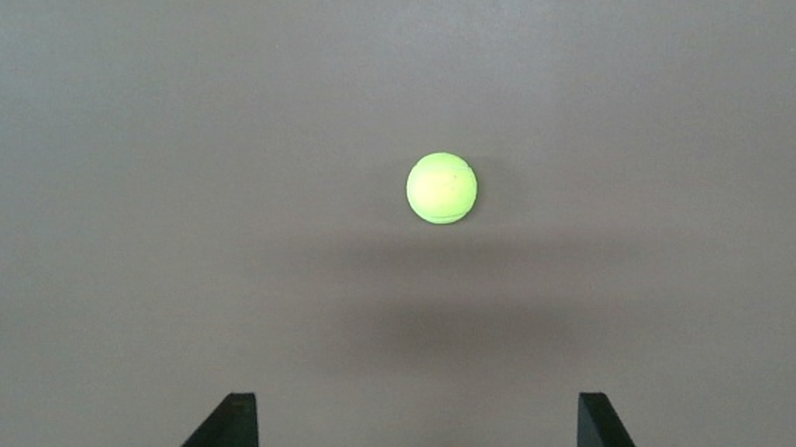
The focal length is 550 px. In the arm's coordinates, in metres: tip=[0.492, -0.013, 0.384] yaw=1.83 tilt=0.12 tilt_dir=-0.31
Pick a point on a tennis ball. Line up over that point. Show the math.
Tennis ball: at (441, 189)
Where the gripper would land: (465, 195)
Gap right in the picture ≈ -0.021 m
Gap up in the picture ≈ 0.008 m
Picture right, in the arm's axes = (cos(yaw), sin(yaw)) = (cos(1.83), sin(1.83)) = (-0.256, 0.967)
Picture up, in the arm's axes = (-sin(yaw), cos(yaw)) = (-0.967, -0.256)
Move = gap right · picture right + gap up · picture up = -0.021 · (-0.256, 0.967) + 0.008 · (-0.967, -0.256) = (-0.002, -0.022) m
Goal = tip + move = (0.492, -0.013) + (-0.002, -0.022) = (0.490, -0.035) m
Distance to move = √((-0.002)² + (-0.022)²) = 0.022 m
Lined up to begin with (within 0.02 m)? 0.022 ≥ 0.02, so no
